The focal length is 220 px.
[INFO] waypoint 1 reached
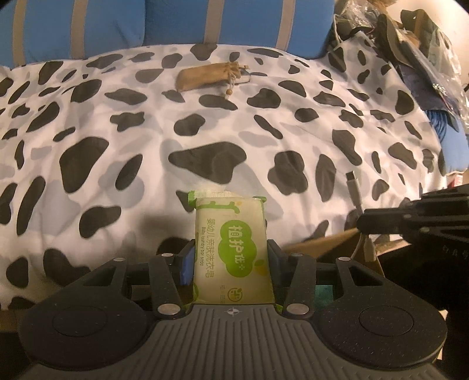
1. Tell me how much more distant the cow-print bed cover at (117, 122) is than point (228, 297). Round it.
Estimated 19 cm.
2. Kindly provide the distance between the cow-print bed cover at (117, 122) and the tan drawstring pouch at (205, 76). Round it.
About 20 cm.
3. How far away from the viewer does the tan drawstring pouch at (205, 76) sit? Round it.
39 cm.
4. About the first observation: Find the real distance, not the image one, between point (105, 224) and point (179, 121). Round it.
My estimate is 20 cm.
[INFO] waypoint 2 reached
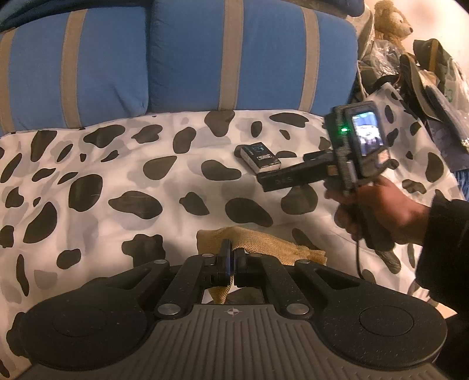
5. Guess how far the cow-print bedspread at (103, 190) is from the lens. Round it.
I'd say 31 cm.
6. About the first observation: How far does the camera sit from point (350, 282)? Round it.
It's about 7 cm away.
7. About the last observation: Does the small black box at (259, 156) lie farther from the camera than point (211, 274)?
yes
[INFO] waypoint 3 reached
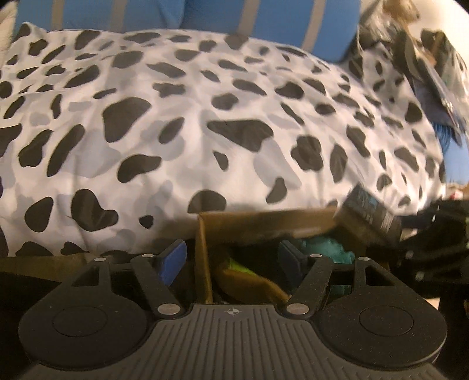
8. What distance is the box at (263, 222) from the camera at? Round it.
Around 27 cm.
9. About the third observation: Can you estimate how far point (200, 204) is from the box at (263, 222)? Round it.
roughly 8 cm
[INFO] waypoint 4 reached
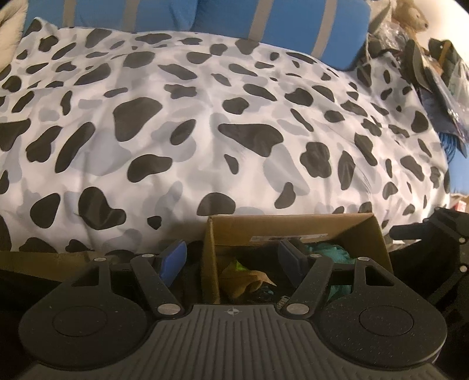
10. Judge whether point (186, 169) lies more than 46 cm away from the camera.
no
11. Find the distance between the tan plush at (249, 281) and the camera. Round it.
Estimated at 29 cm.
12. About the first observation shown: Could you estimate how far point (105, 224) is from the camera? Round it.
Approximately 22 cm.
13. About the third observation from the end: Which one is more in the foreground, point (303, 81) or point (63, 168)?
point (63, 168)
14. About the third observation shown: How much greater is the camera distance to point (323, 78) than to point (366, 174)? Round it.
Something like 15 cm.
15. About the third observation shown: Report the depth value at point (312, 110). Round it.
42 cm, roughly.
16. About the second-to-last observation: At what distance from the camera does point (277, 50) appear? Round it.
The depth is 54 cm.
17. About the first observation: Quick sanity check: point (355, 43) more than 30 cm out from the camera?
yes
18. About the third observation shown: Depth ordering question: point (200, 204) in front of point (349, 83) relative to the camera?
yes
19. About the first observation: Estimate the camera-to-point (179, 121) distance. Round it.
It's 34 cm away.
